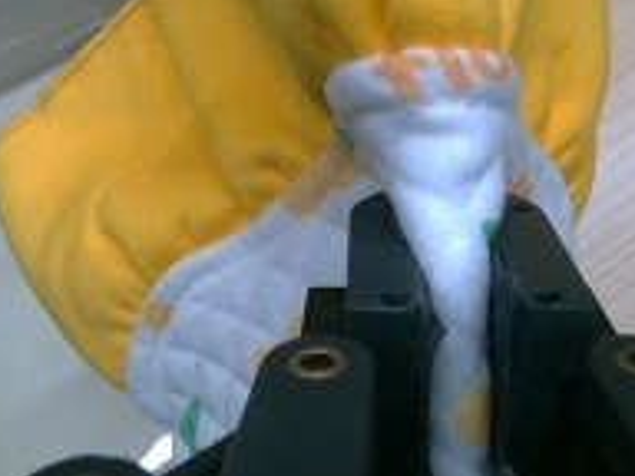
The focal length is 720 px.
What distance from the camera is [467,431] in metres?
0.087

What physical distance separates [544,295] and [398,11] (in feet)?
0.128

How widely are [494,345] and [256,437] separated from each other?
3.5 centimetres

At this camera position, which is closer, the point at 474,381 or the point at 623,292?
the point at 474,381

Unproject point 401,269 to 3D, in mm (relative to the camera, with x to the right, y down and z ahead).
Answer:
(10, 4, 86)

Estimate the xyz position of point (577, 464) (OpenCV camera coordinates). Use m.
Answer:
(0.029, 0.025, 0.078)

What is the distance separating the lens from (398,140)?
0.292 feet

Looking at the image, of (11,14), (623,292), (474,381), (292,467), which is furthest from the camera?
(11,14)

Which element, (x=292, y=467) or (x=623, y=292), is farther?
(x=623, y=292)

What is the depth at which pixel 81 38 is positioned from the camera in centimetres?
34.6

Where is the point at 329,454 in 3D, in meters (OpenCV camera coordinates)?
(0.001, 0.018, 0.061)

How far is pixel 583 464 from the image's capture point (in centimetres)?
7.6

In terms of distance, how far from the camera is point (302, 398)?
6.8 cm

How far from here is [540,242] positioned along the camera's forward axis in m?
0.088

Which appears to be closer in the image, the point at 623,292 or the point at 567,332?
the point at 567,332

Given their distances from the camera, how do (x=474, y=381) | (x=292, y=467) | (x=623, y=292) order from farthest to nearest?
(x=623, y=292) > (x=474, y=381) > (x=292, y=467)

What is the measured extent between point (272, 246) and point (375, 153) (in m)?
0.046

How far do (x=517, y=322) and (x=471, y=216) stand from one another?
0.017 meters

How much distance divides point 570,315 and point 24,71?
1.088 feet

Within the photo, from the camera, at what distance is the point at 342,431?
0.208 ft

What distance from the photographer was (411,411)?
0.082 metres

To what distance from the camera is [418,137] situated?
0.088 meters
